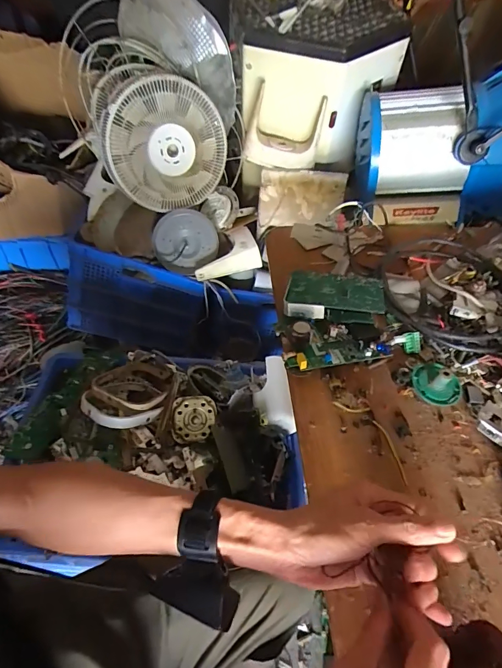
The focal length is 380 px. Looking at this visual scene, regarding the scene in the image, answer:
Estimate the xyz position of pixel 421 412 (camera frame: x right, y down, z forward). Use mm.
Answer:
(233, 107, 522)

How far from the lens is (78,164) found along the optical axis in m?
1.335

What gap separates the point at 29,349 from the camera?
4.390 ft

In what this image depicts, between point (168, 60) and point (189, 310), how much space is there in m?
0.698

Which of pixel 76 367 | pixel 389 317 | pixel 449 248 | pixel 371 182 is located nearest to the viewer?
pixel 389 317

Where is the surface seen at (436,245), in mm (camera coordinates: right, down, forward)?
(360, -173, 742)

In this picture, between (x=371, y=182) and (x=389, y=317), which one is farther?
(x=371, y=182)

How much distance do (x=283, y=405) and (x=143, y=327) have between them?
0.656m

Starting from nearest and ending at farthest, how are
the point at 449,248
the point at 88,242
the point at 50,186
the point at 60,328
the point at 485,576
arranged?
the point at 485,576 < the point at 449,248 < the point at 88,242 < the point at 50,186 < the point at 60,328

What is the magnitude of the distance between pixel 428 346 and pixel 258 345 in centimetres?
80.9

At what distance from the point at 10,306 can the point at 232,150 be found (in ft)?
3.325

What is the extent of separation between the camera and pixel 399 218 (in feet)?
3.425

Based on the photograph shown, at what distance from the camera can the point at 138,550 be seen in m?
0.345

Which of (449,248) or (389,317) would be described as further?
(449,248)

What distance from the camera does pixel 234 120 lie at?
4.014 ft

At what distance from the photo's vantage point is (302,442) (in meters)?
0.487

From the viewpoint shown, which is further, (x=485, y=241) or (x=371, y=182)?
(x=371, y=182)

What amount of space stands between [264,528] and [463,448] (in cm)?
31.6

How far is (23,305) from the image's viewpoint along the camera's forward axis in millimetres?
1476

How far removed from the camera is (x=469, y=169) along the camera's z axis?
936 millimetres

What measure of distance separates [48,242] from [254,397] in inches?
42.14

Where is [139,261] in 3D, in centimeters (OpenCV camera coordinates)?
(-33.5, -21.6, 114.3)

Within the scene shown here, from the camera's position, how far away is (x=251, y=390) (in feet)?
2.908
